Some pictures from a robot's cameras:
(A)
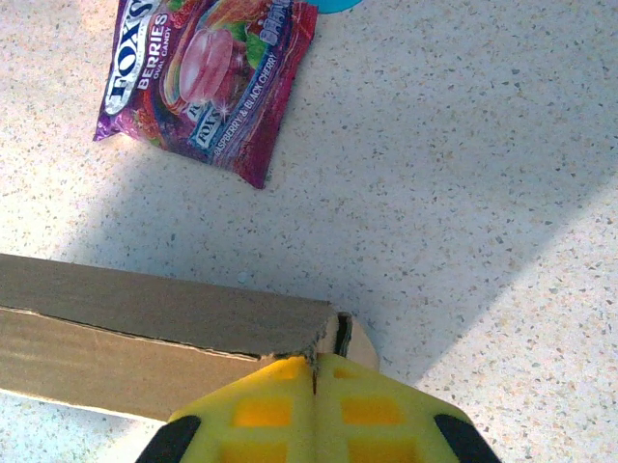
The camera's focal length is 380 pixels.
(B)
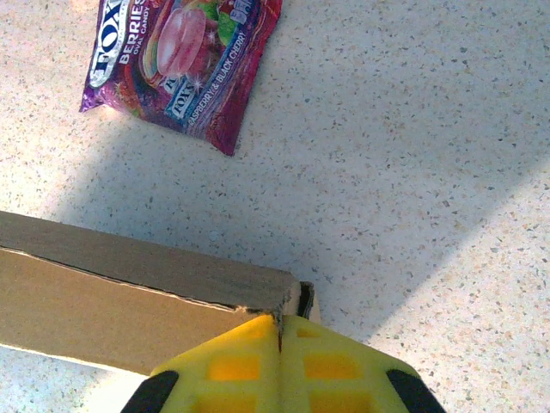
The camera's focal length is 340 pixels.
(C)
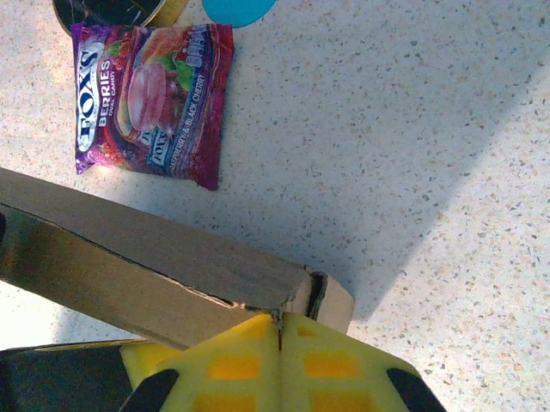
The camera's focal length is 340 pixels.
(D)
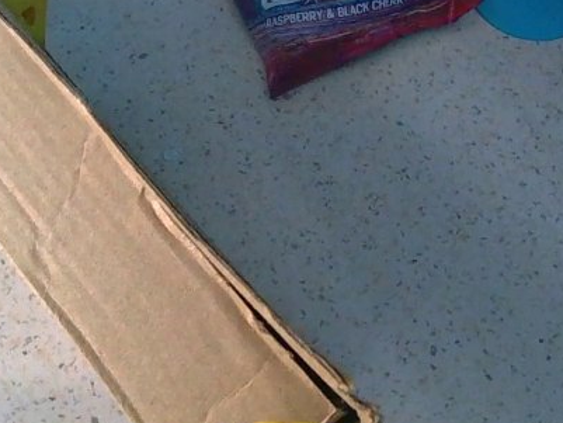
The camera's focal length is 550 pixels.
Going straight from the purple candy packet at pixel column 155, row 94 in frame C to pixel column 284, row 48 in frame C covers 10.5cm.
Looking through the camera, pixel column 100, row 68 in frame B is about 26.8cm away.
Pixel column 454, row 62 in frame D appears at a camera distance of 31.6cm.
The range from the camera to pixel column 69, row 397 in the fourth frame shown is 24.9cm.
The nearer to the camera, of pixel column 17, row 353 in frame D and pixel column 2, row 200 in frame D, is pixel column 2, row 200 in frame D.
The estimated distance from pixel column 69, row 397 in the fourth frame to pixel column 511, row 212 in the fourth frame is 23.6cm.
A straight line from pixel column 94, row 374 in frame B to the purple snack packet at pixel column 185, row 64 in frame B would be 25.6cm long.
